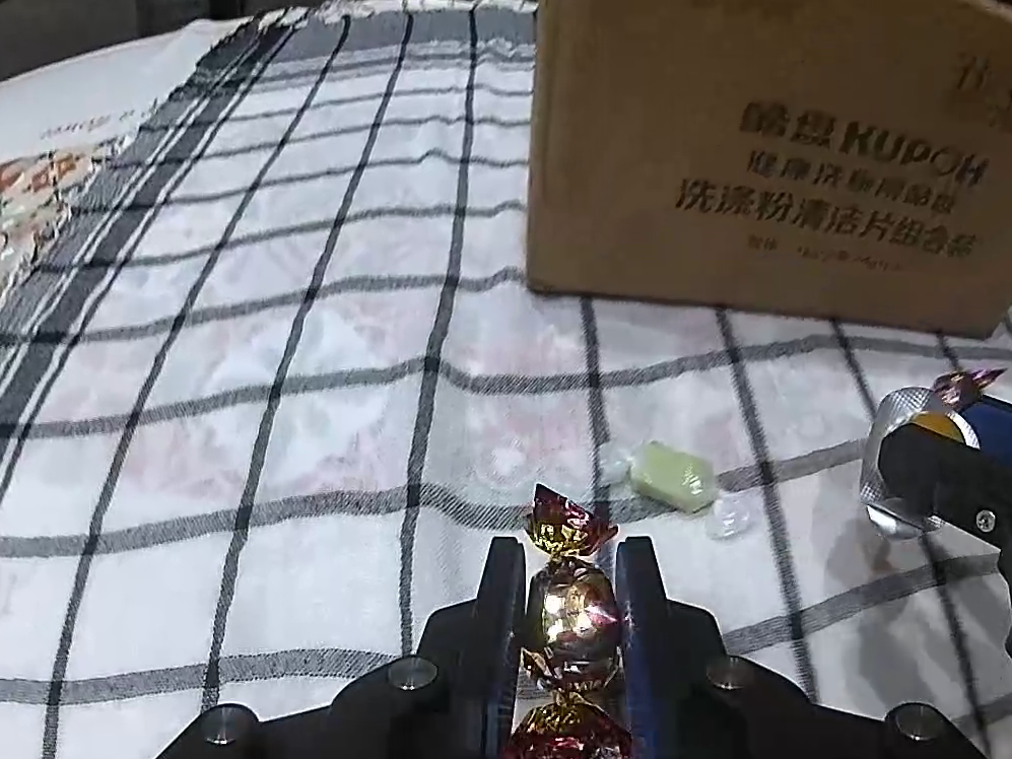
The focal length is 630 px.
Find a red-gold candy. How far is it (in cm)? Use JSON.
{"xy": [562, 530], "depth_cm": 13.0}
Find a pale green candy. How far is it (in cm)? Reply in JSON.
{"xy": [664, 475], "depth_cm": 19.2}
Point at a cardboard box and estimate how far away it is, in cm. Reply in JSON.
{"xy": [770, 117], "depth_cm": 18.4}
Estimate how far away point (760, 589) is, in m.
0.179
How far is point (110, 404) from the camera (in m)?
0.199
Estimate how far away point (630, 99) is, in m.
0.182
